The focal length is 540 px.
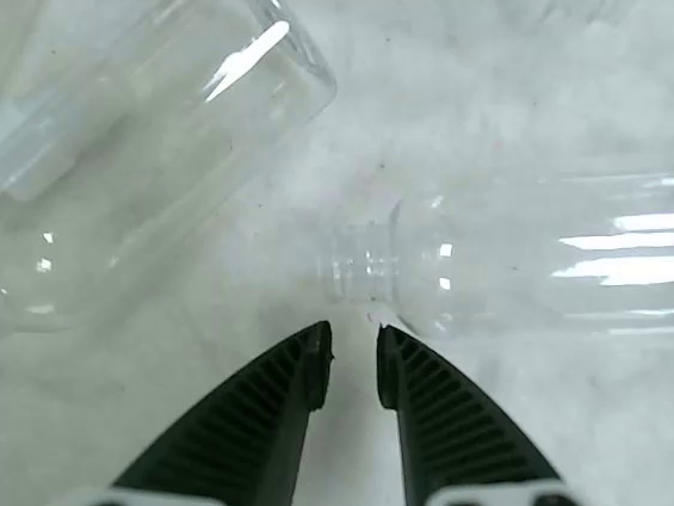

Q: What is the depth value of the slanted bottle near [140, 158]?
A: 0.163 m
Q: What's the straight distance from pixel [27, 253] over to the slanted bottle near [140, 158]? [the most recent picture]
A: 0.042 m
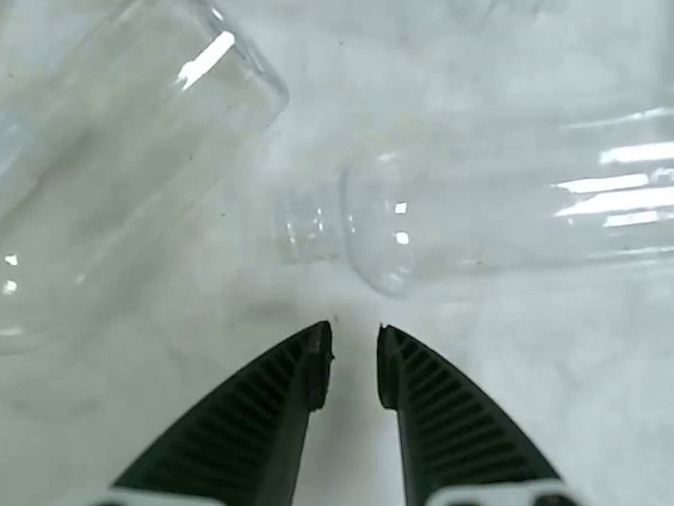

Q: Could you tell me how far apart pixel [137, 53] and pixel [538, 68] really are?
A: 0.121 m
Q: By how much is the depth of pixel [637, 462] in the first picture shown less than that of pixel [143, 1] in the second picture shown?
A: 0.031 m
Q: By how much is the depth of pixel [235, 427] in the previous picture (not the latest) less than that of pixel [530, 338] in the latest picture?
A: 0.058 m
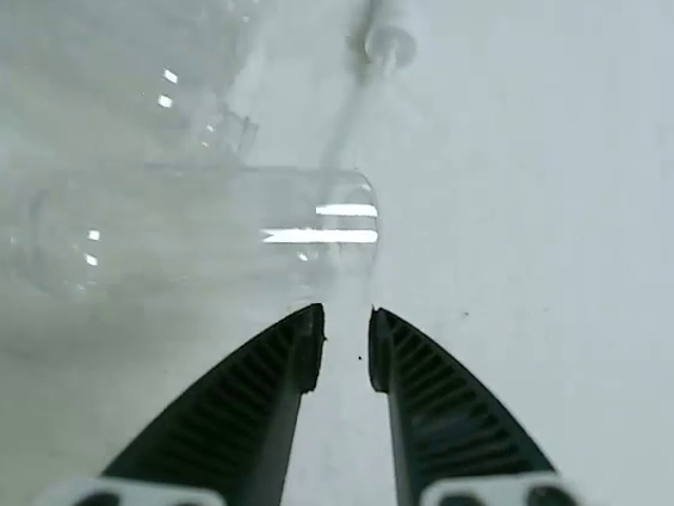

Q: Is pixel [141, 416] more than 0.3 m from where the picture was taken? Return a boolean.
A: false
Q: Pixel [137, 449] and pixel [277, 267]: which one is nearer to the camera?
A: pixel [137, 449]
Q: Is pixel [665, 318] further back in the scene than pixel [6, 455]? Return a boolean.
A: true
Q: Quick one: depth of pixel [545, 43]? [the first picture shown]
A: 0.157 m
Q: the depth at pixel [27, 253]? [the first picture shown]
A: 0.162 m
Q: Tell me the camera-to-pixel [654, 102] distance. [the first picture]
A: 0.152 m
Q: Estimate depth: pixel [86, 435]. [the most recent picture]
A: 0.178 m
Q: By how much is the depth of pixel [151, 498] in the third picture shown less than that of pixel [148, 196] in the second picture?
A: 0.091 m
